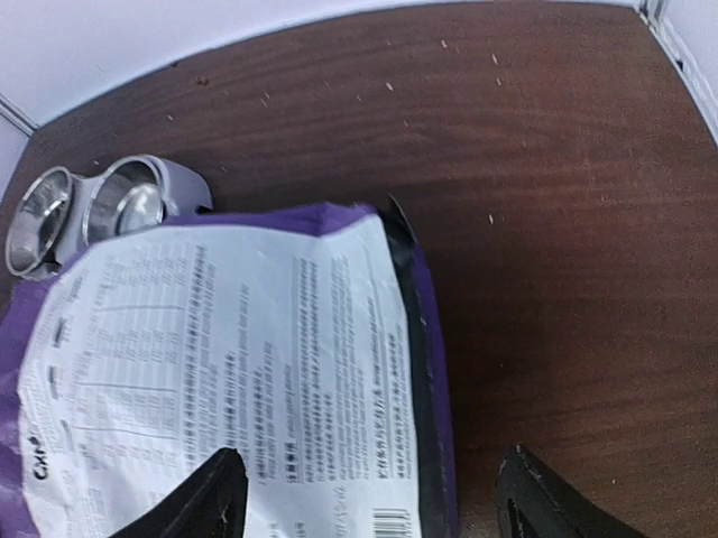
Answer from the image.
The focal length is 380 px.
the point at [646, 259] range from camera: 230 millimeters
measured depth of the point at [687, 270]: 218 millimeters
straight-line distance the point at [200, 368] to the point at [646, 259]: 297 millimeters
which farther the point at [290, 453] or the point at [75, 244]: the point at [75, 244]
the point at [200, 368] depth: 154 millimeters
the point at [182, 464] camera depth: 134 millimeters
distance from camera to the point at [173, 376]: 149 millimeters
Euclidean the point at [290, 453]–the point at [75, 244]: 316 millimeters
